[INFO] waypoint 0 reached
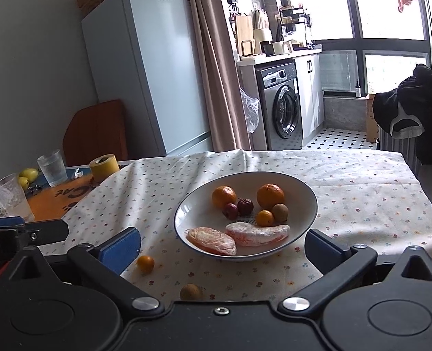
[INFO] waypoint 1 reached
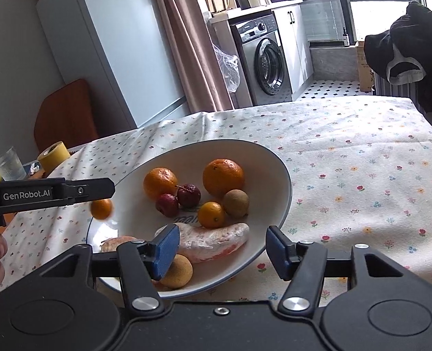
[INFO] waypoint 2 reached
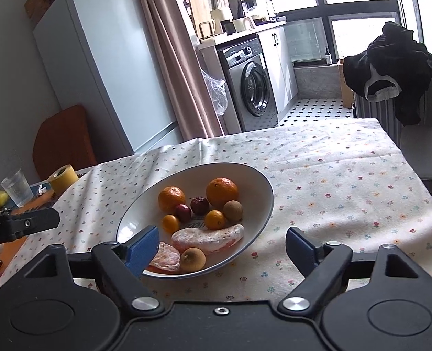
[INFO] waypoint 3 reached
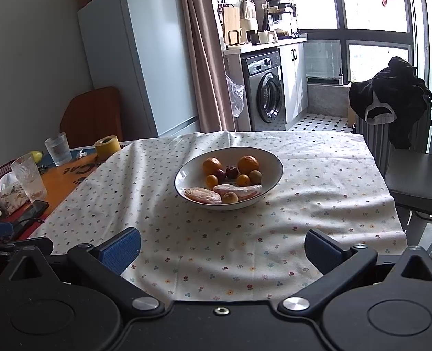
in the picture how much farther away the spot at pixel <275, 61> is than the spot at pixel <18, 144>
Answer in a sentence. Seen from the camera, the spot at pixel <275, 61> lies further off than the spot at pixel <18, 144> by about 94.5cm.
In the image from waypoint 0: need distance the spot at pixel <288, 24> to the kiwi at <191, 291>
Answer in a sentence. The estimated distance from the kiwi at <191, 291> to the spot at pixel <288, 24> is 302.4cm.
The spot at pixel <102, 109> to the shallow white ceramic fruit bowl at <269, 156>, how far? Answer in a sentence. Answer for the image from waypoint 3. distance from the spot at pixel <102, 109> to the shallow white ceramic fruit bowl at <269, 156> is roughly 111.9cm
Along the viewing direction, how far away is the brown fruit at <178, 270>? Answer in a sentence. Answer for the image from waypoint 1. The brown fruit at <178, 270> has a depth from the camera of 18.3cm.
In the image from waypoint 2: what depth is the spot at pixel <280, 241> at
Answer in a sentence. Measured from the camera, the spot at pixel <280, 241> is 27.9cm away.
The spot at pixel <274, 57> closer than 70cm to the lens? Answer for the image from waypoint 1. nope
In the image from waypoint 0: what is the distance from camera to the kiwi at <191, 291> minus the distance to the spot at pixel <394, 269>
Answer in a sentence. The difference in camera distance, the kiwi at <191, 291> minus the spot at pixel <394, 269>, is 20.2cm.
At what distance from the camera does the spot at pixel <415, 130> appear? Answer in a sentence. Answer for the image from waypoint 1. The distance between the camera and the spot at pixel <415, 130> comes out to 26.6cm.
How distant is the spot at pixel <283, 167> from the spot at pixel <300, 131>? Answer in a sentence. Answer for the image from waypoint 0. Taking depth into account, the spot at pixel <300, 131> and the spot at pixel <283, 167> are 186.8cm apart.
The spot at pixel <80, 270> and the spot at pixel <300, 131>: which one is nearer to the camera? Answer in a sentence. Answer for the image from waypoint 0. Comparing the spot at pixel <80, 270> with the spot at pixel <300, 131>, the nearer to the camera is the spot at pixel <80, 270>.
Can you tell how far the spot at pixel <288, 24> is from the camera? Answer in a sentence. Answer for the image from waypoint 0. The depth of the spot at pixel <288, 24> is 249.6cm.
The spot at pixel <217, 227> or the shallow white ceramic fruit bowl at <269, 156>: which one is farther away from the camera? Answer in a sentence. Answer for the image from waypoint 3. Between the spot at pixel <217, 227> and the shallow white ceramic fruit bowl at <269, 156>, the greater distance from the camera belongs to the shallow white ceramic fruit bowl at <269, 156>.
